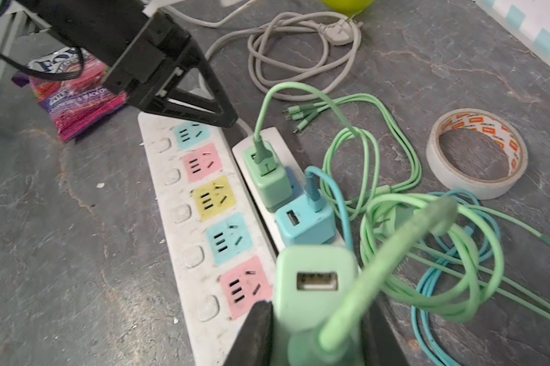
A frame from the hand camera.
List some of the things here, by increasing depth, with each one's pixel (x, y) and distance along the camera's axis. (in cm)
1. masking tape roll: [502, 132], 32.6 cm
2. white power strip: [271, 135], 33.1 cm
3. pink snack packet: [73, 106], 37.5 cm
4. white power cord: [333, 27], 43.3 cm

